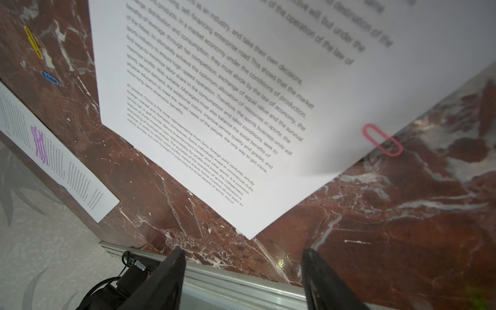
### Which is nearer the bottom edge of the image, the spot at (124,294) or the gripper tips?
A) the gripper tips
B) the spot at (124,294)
B

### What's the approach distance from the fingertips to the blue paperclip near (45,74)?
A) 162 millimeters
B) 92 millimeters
A

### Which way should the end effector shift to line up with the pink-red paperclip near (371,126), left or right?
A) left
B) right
B

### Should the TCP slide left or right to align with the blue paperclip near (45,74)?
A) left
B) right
A

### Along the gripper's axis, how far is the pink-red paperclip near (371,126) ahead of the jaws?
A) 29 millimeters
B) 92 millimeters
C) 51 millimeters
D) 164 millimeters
A

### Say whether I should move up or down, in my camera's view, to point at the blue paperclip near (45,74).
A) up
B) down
A

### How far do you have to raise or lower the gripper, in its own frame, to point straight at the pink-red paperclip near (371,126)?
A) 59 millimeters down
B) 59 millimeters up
B

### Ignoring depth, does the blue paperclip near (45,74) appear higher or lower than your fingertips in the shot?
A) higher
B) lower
A

